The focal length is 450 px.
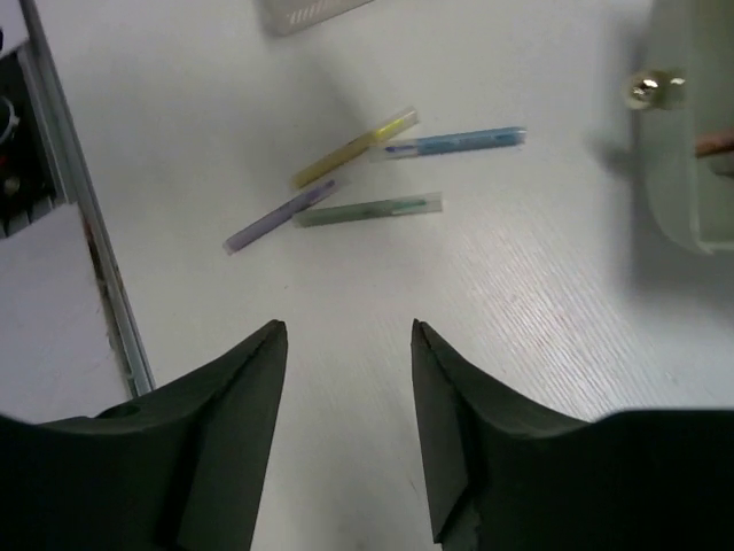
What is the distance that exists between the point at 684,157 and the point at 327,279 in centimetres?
23.6

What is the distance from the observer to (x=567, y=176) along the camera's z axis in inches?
12.70

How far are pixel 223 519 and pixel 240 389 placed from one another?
0.084ft

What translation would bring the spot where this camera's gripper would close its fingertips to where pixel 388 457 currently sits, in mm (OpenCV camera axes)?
(21, 103, 156)

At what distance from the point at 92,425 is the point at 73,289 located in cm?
40.5

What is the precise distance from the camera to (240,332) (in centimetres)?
35.7

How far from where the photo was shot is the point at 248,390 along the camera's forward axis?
4.15 inches

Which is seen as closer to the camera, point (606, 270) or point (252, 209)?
point (606, 270)

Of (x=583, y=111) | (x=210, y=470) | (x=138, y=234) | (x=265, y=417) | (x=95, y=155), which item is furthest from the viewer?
(x=95, y=155)

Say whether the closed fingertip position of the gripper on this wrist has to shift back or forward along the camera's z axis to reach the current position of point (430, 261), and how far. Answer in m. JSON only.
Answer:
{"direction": "forward", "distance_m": 0.183}

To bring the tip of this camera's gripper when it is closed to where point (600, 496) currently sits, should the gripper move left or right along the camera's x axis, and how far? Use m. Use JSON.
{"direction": "right", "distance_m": 0.027}

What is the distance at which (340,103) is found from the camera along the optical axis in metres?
0.386

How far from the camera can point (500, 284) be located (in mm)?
316

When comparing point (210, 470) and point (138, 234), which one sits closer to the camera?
point (210, 470)

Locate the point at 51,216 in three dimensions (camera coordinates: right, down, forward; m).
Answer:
(-0.308, -0.064, 0.432)

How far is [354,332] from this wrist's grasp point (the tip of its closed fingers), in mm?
185

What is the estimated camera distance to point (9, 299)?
16.50 inches

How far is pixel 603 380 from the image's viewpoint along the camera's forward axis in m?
0.285

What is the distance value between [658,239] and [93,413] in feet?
1.464

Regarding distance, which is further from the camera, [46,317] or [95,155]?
[95,155]

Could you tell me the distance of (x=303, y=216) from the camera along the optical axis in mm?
362

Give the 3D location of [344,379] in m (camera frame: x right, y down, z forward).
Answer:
(-0.017, 0.070, 0.326)

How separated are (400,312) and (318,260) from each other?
79 mm

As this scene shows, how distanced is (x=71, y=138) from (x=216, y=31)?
0.186 m

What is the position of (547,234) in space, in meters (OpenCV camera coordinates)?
(0.127, -0.033, 0.316)

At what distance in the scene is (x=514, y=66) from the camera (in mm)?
354

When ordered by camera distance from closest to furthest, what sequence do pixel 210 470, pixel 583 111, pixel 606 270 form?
pixel 210 470 → pixel 606 270 → pixel 583 111
